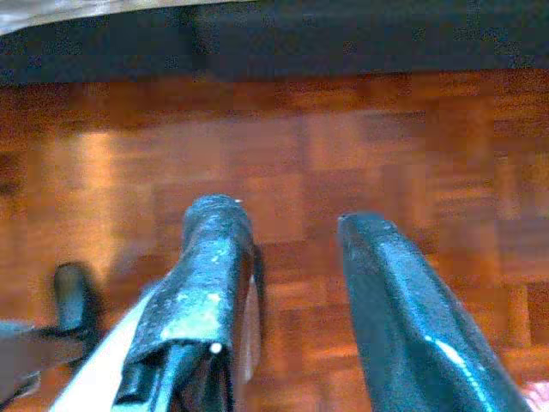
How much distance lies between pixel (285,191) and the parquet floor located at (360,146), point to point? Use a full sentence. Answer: As the crow flies, pixel (285,191) to the parquet floor located at (360,146) is 7.6 in.
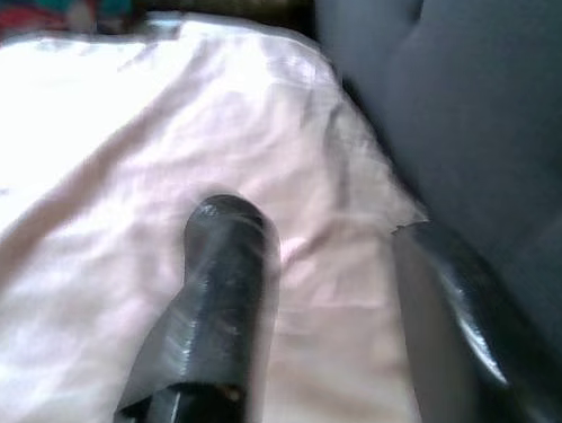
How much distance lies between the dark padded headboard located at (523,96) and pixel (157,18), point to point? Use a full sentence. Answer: As the crow flies, the dark padded headboard located at (523,96) to pixel (157,18) is 25.5 in.
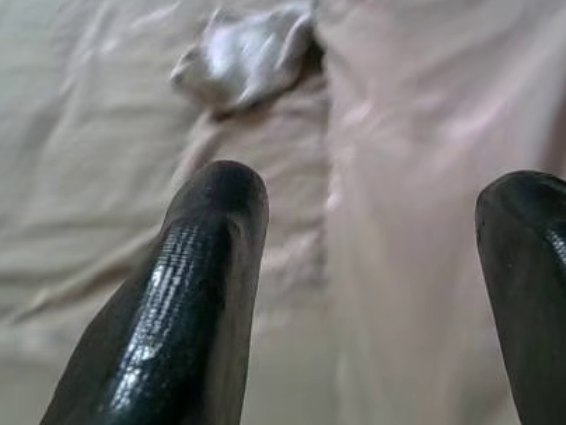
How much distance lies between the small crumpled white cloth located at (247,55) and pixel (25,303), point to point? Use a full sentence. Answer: As the crow flies, the small crumpled white cloth located at (247,55) to pixel (25,303) is 12.8 in.
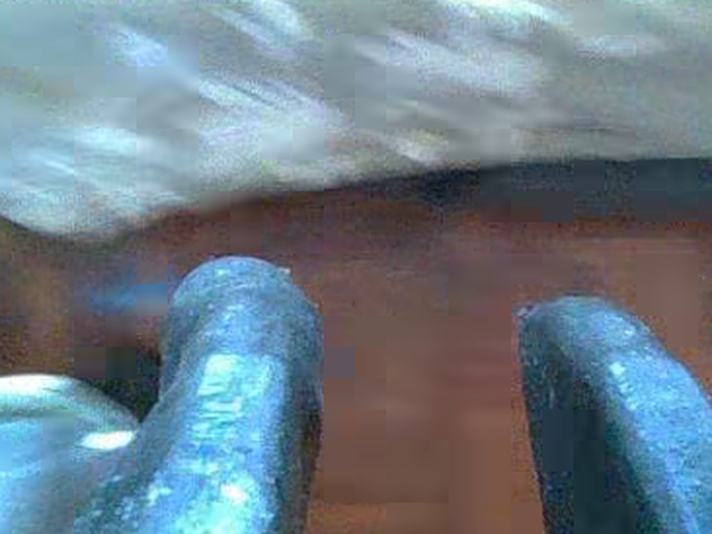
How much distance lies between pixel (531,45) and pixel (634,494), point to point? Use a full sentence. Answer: As the crow flies, pixel (531,45) to pixel (634,494) is 12.7 in.
